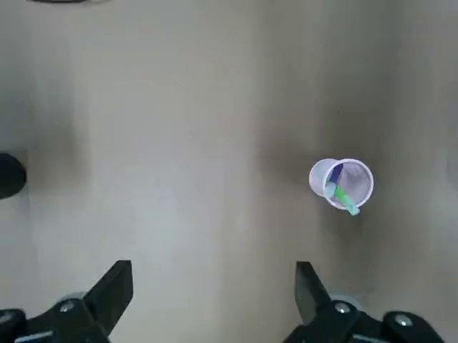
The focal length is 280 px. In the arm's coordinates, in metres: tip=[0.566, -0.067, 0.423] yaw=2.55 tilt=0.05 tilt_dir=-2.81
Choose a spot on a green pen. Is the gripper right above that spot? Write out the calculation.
Green pen: at (344, 199)
Where the gripper would land: (223, 182)
Gap right in the picture ≈ 0.214 m
Gap up in the picture ≈ -0.021 m
Picture right, in the arm's axes = (cos(yaw), sin(yaw)) = (cos(2.55), sin(2.55)) = (-0.830, 0.558)
Picture up, in the arm's axes = (-sin(yaw), cos(yaw)) = (-0.558, -0.830)
Move = gap right × picture right + gap up × picture up = 0.214 × (-0.830, 0.558) + (-0.021) × (-0.558, -0.830) = (-0.166, 0.137) m
Goal = tip + move = (0.566, -0.067) + (-0.166, 0.137) = (0.400, 0.070) m
Distance to move = √((-0.166)² + 0.137²) = 0.215 m
Lined up (within 0.02 m)? 0.215 ≥ 0.02, so no
